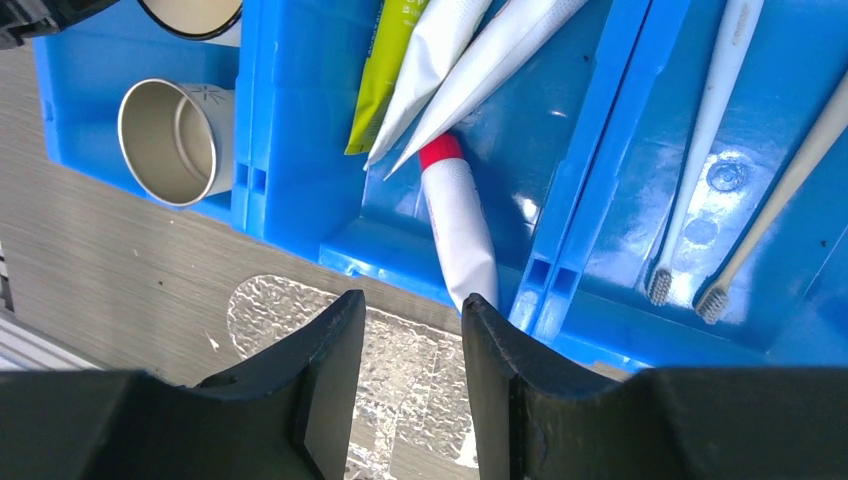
[request] If the hand keeps moving straight where it points, how far until the fingertips are level with the white toothpaste tube near column 457, row 220?
[reply] 85 mm.
[request] Does the extended centerline of the gripper come within 40 mm of the white toothpaste tube near column 457, row 220?
[reply] Nope.
[request] Could you tell me how far to the left or right the mug near column 175, row 115 is from the fingers?
[reply] Left: 166 mm.
[request] What's the fingertip-to-target distance if the target is the blue bin near column 599, row 322?
[reply] 159 mm.
[request] Would moving the gripper 400 mm in its pointing direction leave it still before the mug near column 175, row 115?
[reply] Nope.
